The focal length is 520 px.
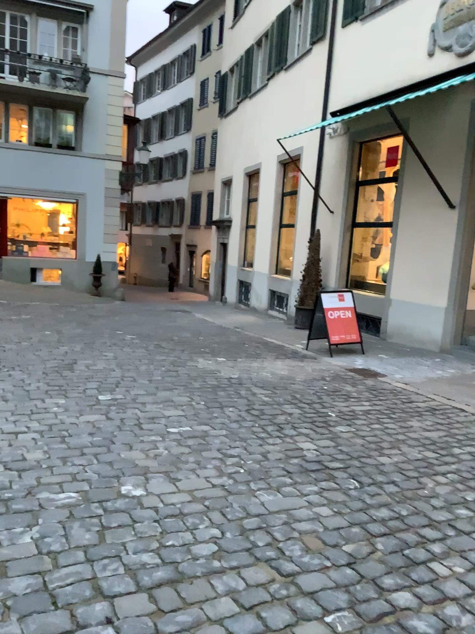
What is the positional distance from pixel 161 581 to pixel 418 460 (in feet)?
7.36

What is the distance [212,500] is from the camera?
2.76m

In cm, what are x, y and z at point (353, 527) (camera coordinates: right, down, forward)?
(58, 108, 260)

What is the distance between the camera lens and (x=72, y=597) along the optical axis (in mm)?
1891

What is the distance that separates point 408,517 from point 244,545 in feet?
3.13

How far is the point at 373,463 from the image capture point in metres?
3.51

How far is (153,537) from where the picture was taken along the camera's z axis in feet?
7.68

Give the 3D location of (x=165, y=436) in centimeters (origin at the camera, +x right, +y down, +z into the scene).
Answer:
(-50, 88, 368)

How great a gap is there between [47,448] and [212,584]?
5.26 ft

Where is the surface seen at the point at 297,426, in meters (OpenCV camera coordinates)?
(0.48, 0.93, 4.18)

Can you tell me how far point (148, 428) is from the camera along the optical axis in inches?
149

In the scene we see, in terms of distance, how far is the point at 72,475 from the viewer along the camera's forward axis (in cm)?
287

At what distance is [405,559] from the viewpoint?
7.72 ft

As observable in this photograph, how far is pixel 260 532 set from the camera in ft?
8.13

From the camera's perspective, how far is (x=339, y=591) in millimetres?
2086
